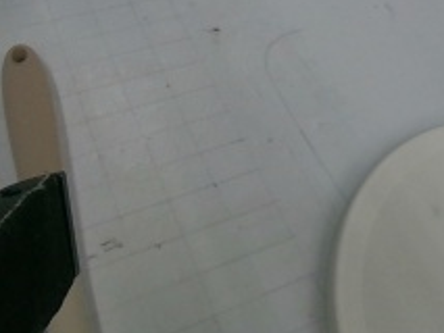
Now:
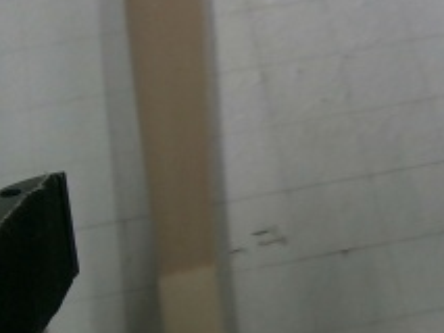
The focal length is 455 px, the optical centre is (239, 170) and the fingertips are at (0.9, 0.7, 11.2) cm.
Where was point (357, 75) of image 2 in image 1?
[156, 147]
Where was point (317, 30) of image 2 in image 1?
[130, 126]
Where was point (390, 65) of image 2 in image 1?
[175, 138]
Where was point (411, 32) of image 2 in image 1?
[185, 119]
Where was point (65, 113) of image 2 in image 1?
out of view
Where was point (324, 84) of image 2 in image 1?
[136, 154]
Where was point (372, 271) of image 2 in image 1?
[176, 254]
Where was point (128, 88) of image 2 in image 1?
[12, 175]
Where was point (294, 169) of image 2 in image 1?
[123, 204]
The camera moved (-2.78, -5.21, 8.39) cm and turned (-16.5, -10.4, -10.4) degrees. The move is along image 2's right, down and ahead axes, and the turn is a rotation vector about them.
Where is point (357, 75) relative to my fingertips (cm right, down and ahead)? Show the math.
Match in image 1: (156, 147)
Lens distortion: small
Without the rotation = (156, 147) rotated by (16.5, 10.4, 10.4) degrees = (255, 4)
Shift in x = 255 - 357 = -102 px
Pixels from centre = 255 - 239 = 16 px
Depth = (focal length * move right - pixels from centre * move ahead) / shift = (455 * (-2.78) - 16 * 8.39) / (-102) = (-1264.9 - 134.24) / (-102) = -1399.14 / (-102) = 13.7 cm
Right of the camera = (x - centre x) * depth / focal length = (357 - 239) * 13.7 / 455 = 3.6 cm
Down from the camera = (y - centre y) * depth / focal length = (75 - 170) * 13.7 / 455 = -2.9 cm
Offset = (right, down, depth) - fingertips = (3.6, -2.9, 13.7) - (0.9, 0.7, 11.2) = (2.7, -3.6, 2.5) cm
Is that point where the fingertips would close? no
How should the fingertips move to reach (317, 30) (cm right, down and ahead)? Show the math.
Match in image 1: (130, 126)
Lens distortion: small
Without the rotation = (130, 126) rotated by (16.5, 10.4, 10.4) degrees = (232, -24)
Shift in x = 232 - 317 = -85 px
Pixels from centre = 232 - 239 = -7 px
Depth = (focal length * move right - pixels from centre * move ahead) / shift = (455 * (-2.78) - (-7) * 8.39) / (-85) = (-1264.9 - (-58.73)) / (-85) = -1206.17 / (-85) = 14.2 cm
Right of the camera = (x - centre x) * depth / focal length = (317 - 239) * 14.2 / 455 = 2.4 cm
Down from the camera = (y - centre y) * depth / focal length = (30 - 170) * 14.2 / 455 = -4.4 cm
Offset = (right, down, depth) - fingertips = (2.4, -4.4, 14.2) - (0.9, 0.7, 11.2) = (1.5, -5.1, 3.0) cm
Is that point where the fingertips would close? no
